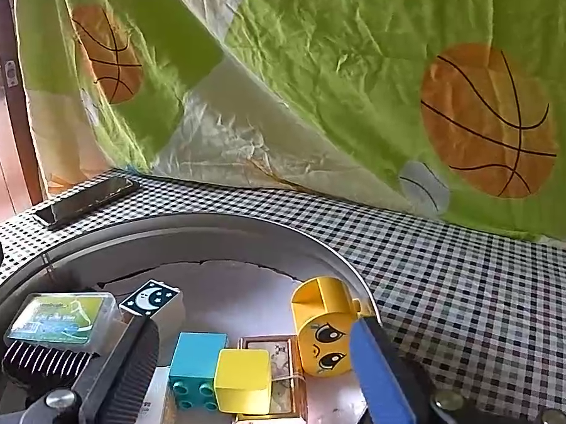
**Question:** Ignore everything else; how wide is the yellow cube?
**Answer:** I'd say 31 mm.

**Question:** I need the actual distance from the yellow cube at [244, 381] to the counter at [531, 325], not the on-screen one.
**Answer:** About 251 mm apart.

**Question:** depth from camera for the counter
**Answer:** The depth is 259 mm.

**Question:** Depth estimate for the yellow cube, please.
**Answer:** About 196 mm.

